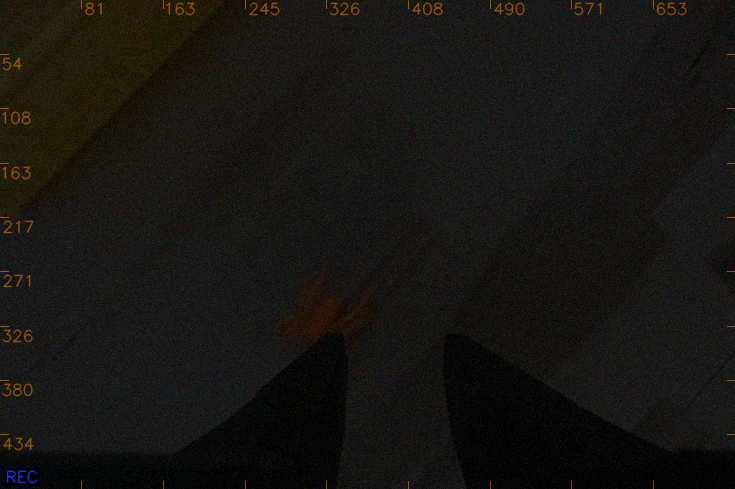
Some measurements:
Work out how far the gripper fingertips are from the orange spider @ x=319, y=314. 5.8 centimeters.
